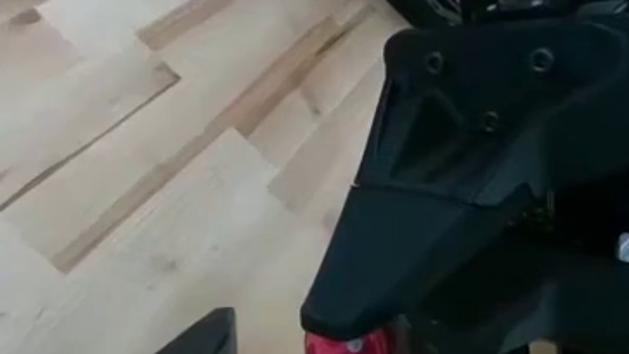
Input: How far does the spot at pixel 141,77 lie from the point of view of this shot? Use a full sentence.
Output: The camera is separated from the spot at pixel 141,77 by 34.9 centimetres.
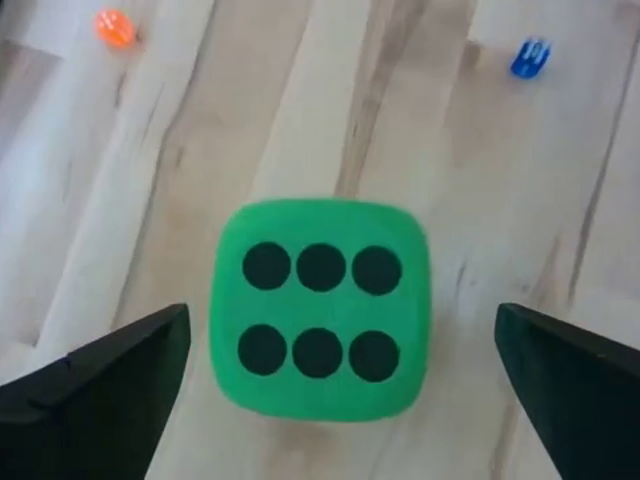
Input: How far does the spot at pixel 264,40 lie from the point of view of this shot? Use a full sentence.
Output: The camera is separated from the spot at pixel 264,40 by 24.5 centimetres.
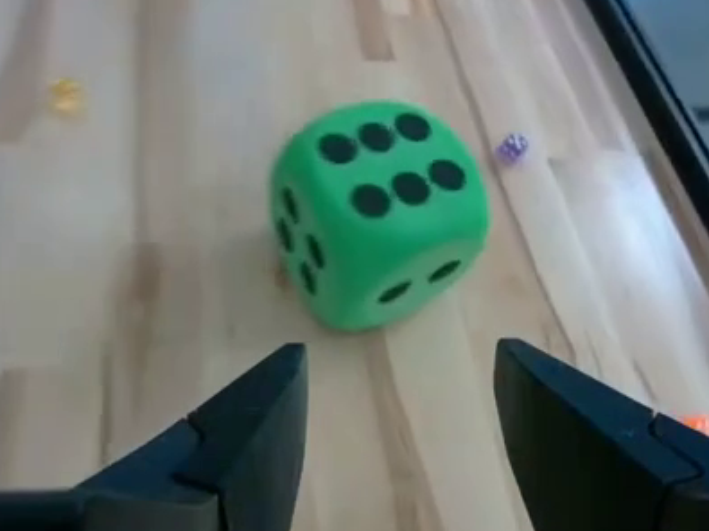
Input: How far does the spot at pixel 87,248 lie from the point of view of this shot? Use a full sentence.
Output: The camera is separated from the spot at pixel 87,248 by 28.6 centimetres.
